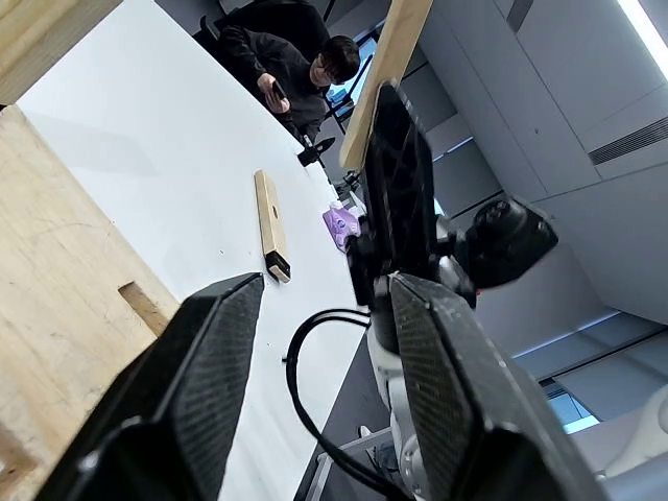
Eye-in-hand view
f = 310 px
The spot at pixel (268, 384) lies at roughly 300 mm from the camera.
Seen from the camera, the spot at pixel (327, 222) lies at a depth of 913 mm.
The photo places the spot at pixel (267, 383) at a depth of 300 mm.
